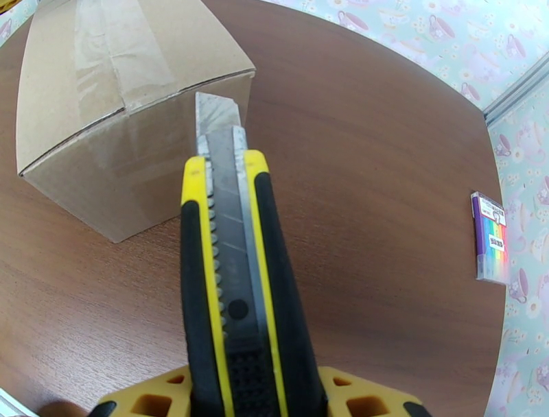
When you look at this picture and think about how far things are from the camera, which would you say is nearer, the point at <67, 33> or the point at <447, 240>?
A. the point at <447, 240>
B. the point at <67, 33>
B. the point at <67, 33>

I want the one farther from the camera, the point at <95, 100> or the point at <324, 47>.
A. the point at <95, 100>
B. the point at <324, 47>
B. the point at <324, 47>

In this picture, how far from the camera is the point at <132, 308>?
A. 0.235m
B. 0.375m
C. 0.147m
A. 0.235m

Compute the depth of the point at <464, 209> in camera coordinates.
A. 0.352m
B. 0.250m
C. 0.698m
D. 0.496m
A. 0.352m

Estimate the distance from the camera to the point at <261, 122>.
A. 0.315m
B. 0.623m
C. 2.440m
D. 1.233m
A. 0.315m

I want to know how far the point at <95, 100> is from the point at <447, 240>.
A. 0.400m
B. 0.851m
A. 0.400m

